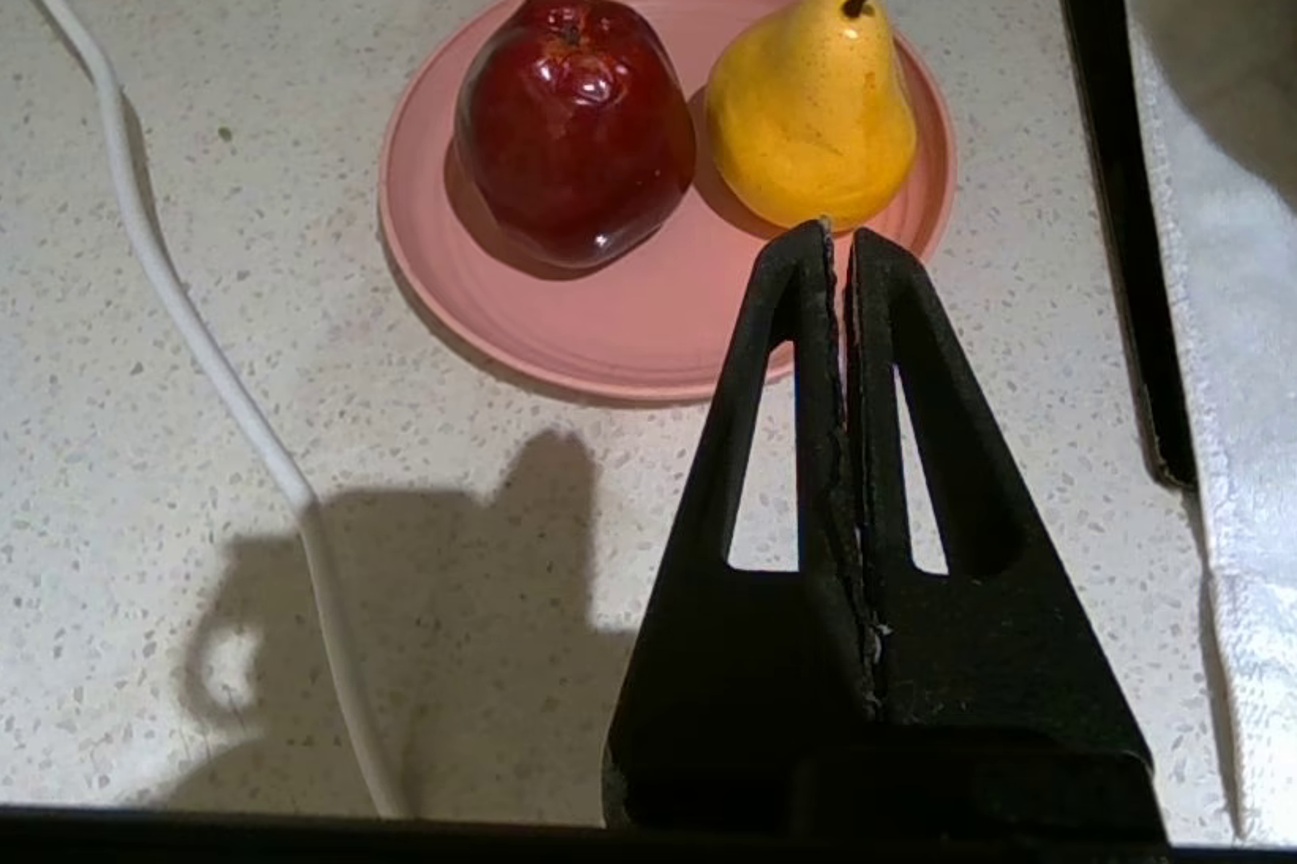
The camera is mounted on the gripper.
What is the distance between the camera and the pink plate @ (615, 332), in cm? 32.3 centimetres
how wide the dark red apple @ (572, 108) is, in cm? 6.6 centimetres
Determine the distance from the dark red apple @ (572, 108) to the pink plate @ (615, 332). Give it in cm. 7.7 centimetres
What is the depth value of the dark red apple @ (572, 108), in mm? 278 millimetres
